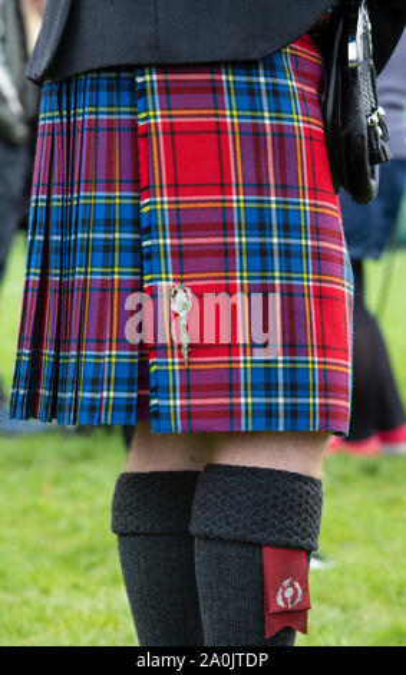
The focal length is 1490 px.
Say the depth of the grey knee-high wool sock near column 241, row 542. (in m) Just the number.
1.57
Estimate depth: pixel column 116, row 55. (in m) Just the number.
1.58
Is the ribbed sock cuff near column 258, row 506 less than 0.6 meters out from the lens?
Nope.
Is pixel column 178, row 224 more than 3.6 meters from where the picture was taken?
Nope.
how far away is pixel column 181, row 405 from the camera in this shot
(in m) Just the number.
1.55
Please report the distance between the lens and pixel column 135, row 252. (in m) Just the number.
1.60
